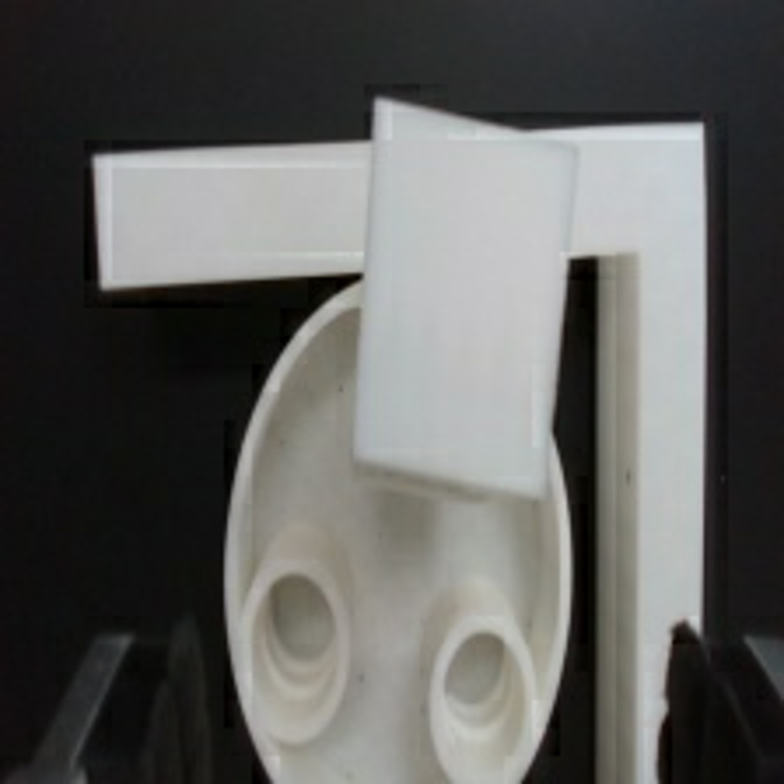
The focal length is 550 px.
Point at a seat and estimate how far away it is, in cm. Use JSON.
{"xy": [631, 211], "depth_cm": 15.7}
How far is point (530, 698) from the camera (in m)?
0.164
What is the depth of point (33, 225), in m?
0.176
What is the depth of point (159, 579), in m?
0.186
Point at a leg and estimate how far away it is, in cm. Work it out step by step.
Location: (463, 299)
Endpoints: (365, 290), (560, 308)
Span in the image = sqrt((560 - 365)^2 + (308 - 290)^2) = 196 px
Real span: about 3.4 cm
Distance from the camera = focal length * real span / span in the image = 550 * 3.4 / 196 = 9.5 cm
